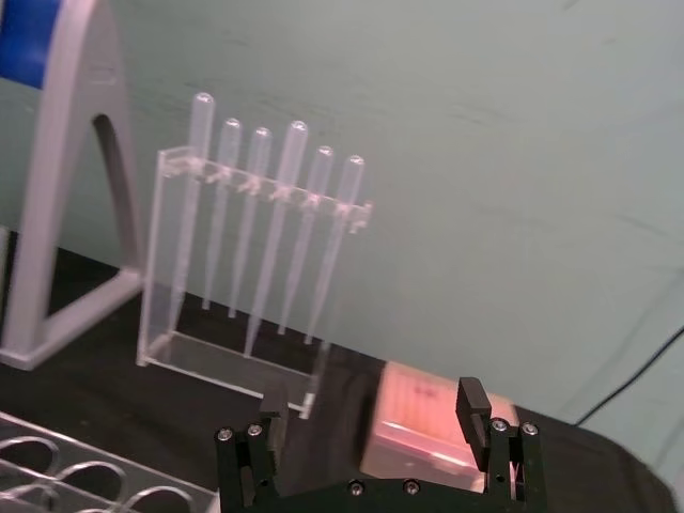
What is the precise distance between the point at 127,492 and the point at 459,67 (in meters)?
0.63

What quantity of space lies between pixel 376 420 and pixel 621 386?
572 millimetres

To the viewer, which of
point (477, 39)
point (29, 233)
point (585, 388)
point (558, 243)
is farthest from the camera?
point (585, 388)

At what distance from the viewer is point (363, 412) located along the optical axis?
0.38 meters

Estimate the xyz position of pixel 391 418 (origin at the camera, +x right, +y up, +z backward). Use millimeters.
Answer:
(38, -120, -314)

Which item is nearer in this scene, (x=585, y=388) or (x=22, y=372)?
(x=22, y=372)

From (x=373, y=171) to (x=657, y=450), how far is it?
2.499 feet

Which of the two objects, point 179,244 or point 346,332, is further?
point 346,332

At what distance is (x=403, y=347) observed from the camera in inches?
32.17

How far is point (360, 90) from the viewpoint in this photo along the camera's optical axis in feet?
2.14

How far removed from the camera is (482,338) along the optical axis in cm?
77.4

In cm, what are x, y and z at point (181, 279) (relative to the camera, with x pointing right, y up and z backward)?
(-13.5, -1.9, -35.3)

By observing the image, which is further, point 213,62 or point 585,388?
point 585,388

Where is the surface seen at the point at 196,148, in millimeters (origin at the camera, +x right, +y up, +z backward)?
(-107, 81, -310)

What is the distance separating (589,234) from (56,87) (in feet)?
2.32

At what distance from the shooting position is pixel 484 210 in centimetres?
68.5

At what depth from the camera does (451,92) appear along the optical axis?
0.62 m

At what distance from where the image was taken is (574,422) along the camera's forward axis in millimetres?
802

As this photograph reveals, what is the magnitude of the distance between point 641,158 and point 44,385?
76.8 centimetres

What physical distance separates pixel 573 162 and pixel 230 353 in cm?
56.1

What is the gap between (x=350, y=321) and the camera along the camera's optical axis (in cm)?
81.6

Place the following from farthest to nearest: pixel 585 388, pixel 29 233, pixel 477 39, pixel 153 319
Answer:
1. pixel 585 388
2. pixel 477 39
3. pixel 153 319
4. pixel 29 233

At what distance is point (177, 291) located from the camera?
35.6 cm
